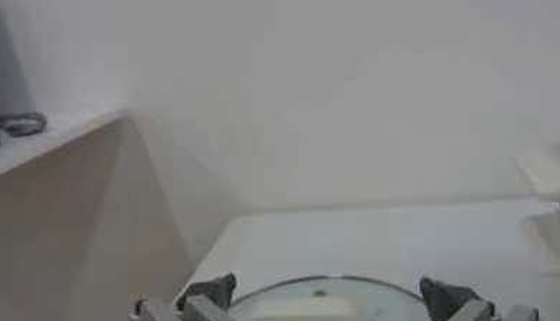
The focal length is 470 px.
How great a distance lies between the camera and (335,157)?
75.1cm

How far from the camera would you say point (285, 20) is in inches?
28.08

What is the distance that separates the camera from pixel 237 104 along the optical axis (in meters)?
0.77

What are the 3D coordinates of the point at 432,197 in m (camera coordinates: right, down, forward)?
(0.240, 0.058, 0.723)

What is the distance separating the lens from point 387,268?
570 millimetres

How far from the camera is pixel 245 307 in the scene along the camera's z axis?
1.780 ft

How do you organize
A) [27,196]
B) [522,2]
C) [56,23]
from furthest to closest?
[27,196] → [56,23] → [522,2]

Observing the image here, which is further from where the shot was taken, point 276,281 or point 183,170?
point 183,170

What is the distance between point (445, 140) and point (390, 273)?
245 millimetres

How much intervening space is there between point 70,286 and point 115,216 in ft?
0.71

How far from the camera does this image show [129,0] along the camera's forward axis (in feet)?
2.53

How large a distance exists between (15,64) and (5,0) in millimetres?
107

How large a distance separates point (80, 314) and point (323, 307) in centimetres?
77.9

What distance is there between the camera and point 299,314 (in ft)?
1.36

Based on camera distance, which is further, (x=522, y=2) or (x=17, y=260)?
(x=17, y=260)

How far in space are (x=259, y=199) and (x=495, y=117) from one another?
398mm

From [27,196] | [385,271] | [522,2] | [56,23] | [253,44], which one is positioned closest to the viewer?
[385,271]

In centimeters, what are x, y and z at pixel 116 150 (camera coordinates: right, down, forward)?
(-29.0, -1.7, 86.0)

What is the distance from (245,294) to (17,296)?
0.72 metres

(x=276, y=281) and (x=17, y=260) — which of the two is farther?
(x=17, y=260)

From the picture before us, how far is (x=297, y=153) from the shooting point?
0.77 m

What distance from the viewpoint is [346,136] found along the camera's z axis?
0.74 m

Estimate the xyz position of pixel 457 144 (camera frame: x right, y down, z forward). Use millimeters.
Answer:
(269, -24, 694)
